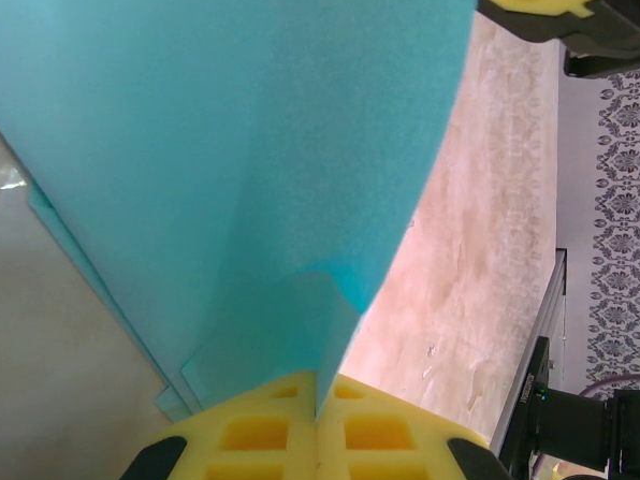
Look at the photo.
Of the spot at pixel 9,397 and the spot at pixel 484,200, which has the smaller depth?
The spot at pixel 9,397.

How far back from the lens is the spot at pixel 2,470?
61mm.

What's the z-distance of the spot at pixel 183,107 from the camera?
75mm.

